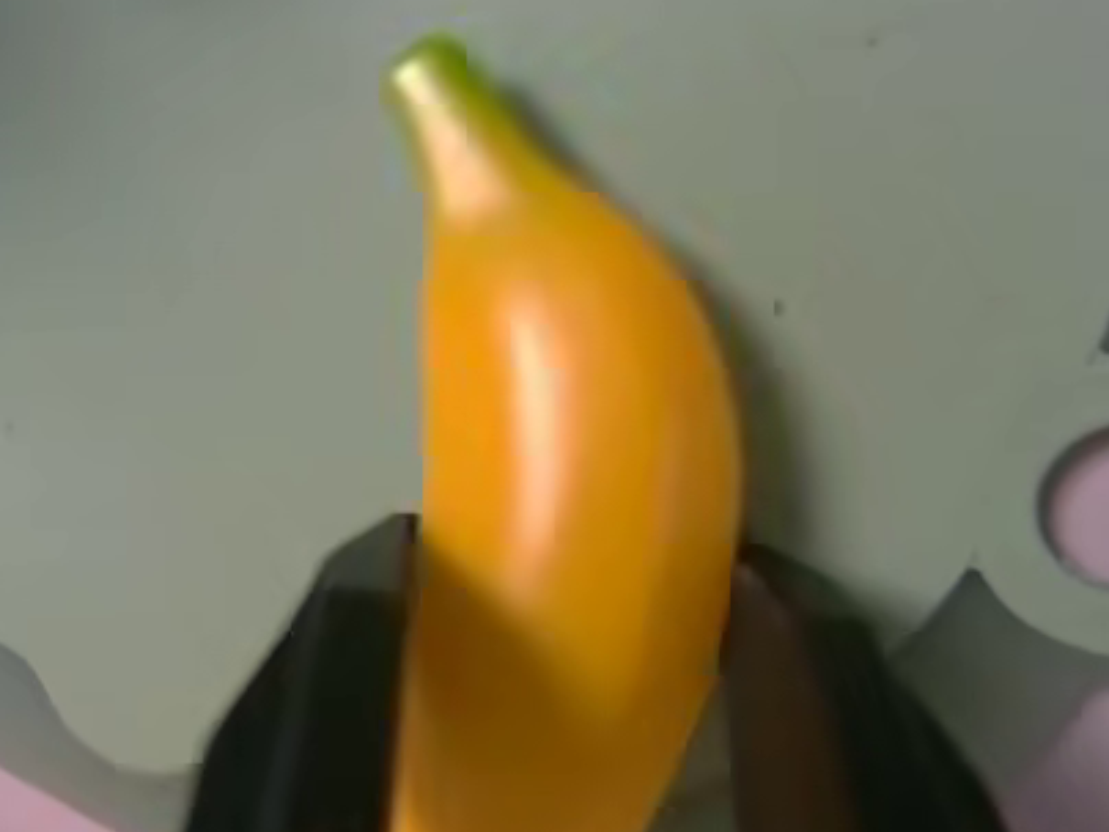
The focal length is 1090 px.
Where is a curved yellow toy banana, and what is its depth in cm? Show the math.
Location: (580, 410)
Opposite edges: (421, 520), (737, 522)
Apparent size = √((737 − 421)² + (522 − 520)²) = 316 px
Physical size ≈ 3.4 cm
Distance from the camera = focal length × physical size ÷ apparent size = 1090 × 3.4 ÷ 316 = 11.7 cm
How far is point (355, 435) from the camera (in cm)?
15.7
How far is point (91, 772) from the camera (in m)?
0.189
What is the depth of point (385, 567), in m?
0.111
